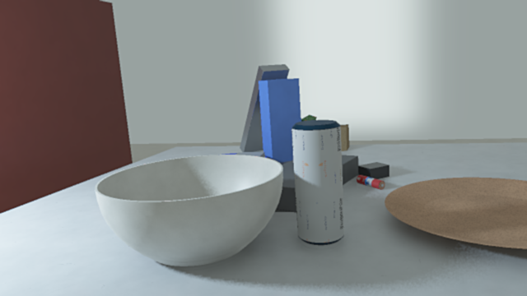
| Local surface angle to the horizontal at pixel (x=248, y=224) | 66 deg |
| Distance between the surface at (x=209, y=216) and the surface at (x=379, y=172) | 409 mm |
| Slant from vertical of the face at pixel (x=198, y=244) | 31 deg |
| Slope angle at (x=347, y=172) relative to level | 90 deg |
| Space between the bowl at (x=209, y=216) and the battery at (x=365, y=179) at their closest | 208 mm |
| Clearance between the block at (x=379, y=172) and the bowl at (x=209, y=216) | 241 mm |
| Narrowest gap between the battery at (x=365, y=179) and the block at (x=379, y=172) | 17 mm |
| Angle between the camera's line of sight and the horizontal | 10 deg |
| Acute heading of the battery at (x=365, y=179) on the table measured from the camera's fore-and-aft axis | 29 deg |
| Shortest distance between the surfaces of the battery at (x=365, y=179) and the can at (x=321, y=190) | 174 mm |
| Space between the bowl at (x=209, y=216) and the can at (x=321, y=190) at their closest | 13 mm |
